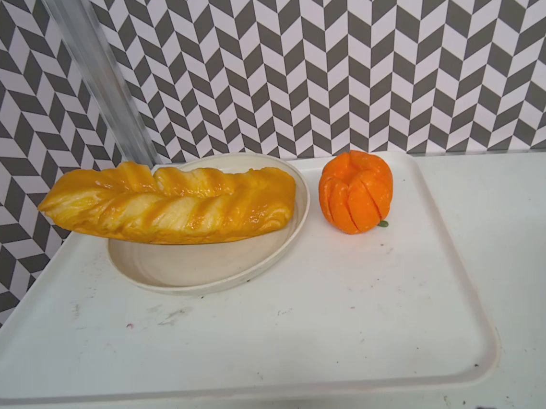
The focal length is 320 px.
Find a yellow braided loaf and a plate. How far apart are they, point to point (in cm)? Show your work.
Yellow braided loaf: pixel (201, 206), depth ≈ 27.9 cm
Plate: pixel (172, 270), depth ≈ 29.7 cm
Gap across the image ≈ 6.2 cm
Depth gap = 29.7 − 27.9 = 1.8 cm
Distance = √(gap across the image² + depth gap²) = √(6.2² + 1.8²) = 6.5 cm
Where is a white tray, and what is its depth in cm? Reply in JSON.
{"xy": [364, 316], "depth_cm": 23.9}
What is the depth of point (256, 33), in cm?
36.8
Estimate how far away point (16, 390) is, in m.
0.24
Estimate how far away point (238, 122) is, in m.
0.44
